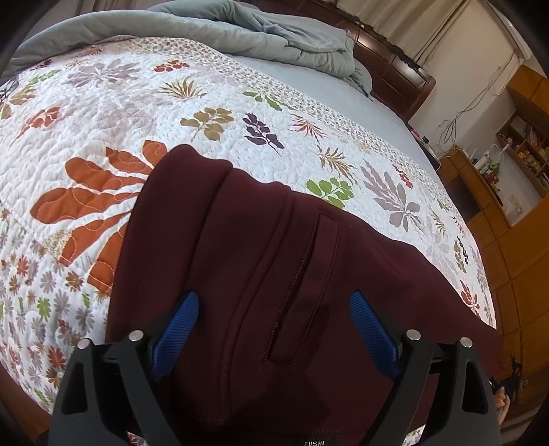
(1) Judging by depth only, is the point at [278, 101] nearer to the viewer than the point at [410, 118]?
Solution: yes
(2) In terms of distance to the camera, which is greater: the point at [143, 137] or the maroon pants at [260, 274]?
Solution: the point at [143, 137]
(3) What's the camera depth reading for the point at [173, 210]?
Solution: around 100 millimetres
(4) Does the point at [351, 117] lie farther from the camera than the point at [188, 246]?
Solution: yes
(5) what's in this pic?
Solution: A gripper's view of a maroon garment lying on a bed with a leaf-patterned bedspread.
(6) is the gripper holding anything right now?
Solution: It doesn't look like it's gripping anything; the fingers are apart over the maroon garment.
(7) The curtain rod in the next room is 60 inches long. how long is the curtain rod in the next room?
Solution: It's 60 inches long.
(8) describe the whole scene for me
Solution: A maroon garment is spread out on a bed with a white bedspread covered in colourful leaf and flower prints. A pale blue-grey blanket is bunched up at the far end near a dark wooden headboard, and there is wooden furniture on the right. Two gripper fingers with blue pads reach in from the bottom.
